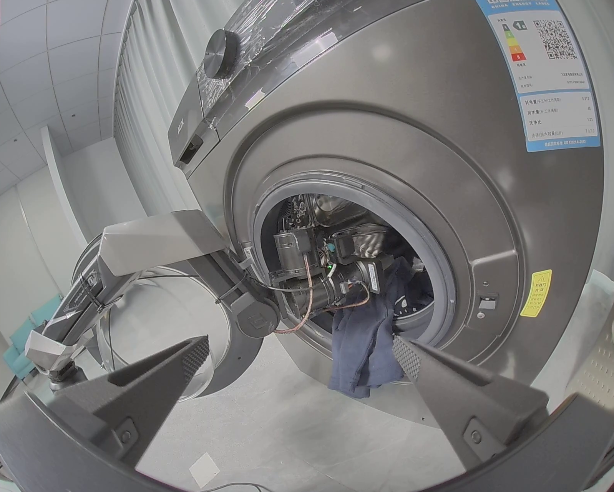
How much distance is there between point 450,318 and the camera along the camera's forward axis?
0.186m

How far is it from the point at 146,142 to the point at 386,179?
2588mm

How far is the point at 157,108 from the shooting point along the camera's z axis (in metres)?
1.178

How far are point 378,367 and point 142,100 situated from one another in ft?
8.384

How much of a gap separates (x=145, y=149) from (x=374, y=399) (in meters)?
2.842

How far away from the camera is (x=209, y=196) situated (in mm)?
355

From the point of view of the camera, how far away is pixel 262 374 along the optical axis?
69.3 centimetres

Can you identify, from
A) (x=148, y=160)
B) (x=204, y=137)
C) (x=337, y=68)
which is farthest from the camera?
(x=148, y=160)

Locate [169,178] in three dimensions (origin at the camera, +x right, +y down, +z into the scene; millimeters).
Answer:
(-1353, -661, 1647)

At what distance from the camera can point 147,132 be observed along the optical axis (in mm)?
1515

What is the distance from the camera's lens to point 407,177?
5.94 inches

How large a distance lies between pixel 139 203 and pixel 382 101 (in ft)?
14.386

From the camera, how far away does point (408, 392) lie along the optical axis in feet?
1.006

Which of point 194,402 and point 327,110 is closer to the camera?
point 327,110

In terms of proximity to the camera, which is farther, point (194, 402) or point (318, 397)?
point (194, 402)

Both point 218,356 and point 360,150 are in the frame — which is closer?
point 360,150

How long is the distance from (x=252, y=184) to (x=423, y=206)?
0.221 meters

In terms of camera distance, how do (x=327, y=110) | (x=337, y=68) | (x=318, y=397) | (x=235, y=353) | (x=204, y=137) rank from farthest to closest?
(x=318, y=397), (x=235, y=353), (x=204, y=137), (x=327, y=110), (x=337, y=68)

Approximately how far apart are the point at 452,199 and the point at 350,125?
0.103 meters

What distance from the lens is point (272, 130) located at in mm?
197

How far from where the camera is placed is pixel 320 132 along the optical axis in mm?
172

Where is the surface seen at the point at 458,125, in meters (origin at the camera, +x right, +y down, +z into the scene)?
(0.102, -0.079, 0.102)

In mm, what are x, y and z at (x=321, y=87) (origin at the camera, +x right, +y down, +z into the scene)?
(14, -131, 137)
